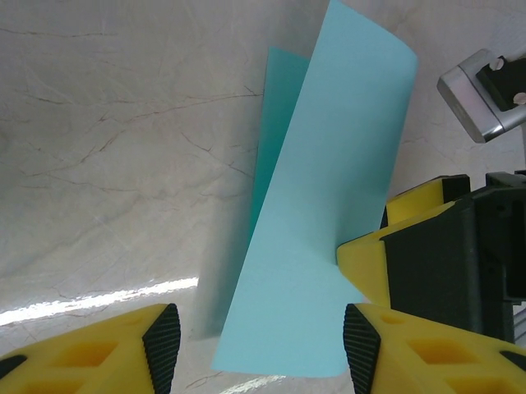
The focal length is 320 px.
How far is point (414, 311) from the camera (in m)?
0.14
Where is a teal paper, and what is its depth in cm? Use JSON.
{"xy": [325, 197], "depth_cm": 17.5}
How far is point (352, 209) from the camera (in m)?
0.18
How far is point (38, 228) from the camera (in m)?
0.13
